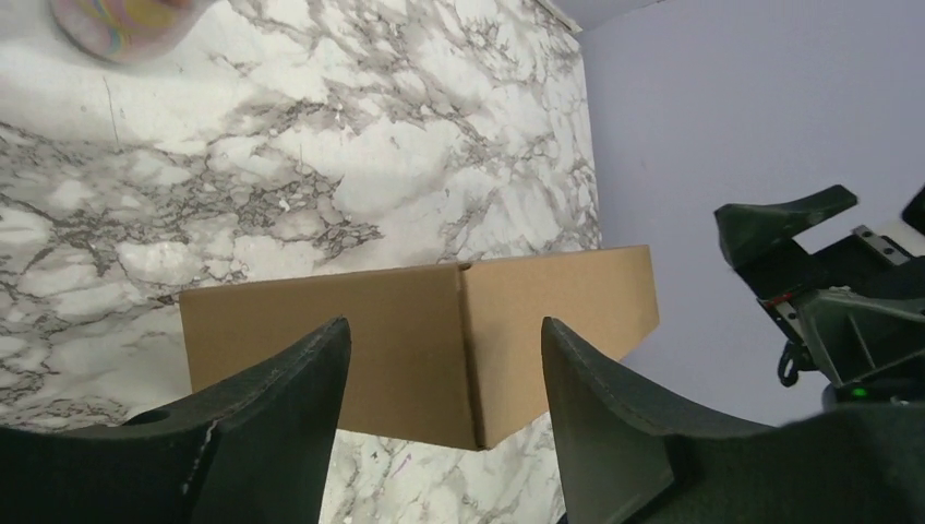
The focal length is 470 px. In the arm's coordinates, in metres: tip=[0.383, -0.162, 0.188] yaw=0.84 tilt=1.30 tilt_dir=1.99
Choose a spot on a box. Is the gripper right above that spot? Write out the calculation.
Box: at (444, 379)
Where the gripper would land: (410, 329)
Gap right in the picture: about 0.008 m
Gap up in the picture: about -0.016 m
Picture right, in the arm's axes = (cos(yaw), sin(yaw)) = (cos(0.84), sin(0.84)) = (0.667, 0.745)
Picture up, in the arm's axes = (-sin(yaw), cos(yaw)) = (-0.745, 0.667)
Move = gap right * picture right + gap up * picture up = 0.008 * (0.667, 0.745) + (-0.016) * (-0.745, 0.667) = (0.017, -0.005) m
Target = tip + move = (0.383, -0.162) + (0.017, -0.005) = (0.400, -0.167) m
Distance to move = sqrt(0.017^2 + (-0.005)^2) = 0.018 m
Lined up (within 0.02 m)? 0.018 < 0.02, so yes
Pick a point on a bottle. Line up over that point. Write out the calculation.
Bottle: at (127, 32)
Where the gripper would land: (410, 329)
Gap right in the picture: about -0.053 m
Gap up in the picture: about 0.131 m
Picture right, in the arm's axes = (cos(yaw), sin(yaw)) = (cos(0.84), sin(0.84)) = (0.667, 0.745)
Picture up, in the arm's axes = (-sin(yaw), cos(yaw)) = (-0.745, 0.667)
Move = gap right * picture right + gap up * picture up = -0.053 * (0.667, 0.745) + 0.131 * (-0.745, 0.667) = (-0.133, 0.048) m
Target = tip + move = (0.383, -0.162) + (-0.133, 0.048) = (0.250, -0.114) m
Distance to move = sqrt((-0.133)^2 + 0.048^2) = 0.141 m
Lined up already (within 0.02 m)? 0.141 >= 0.02, so no
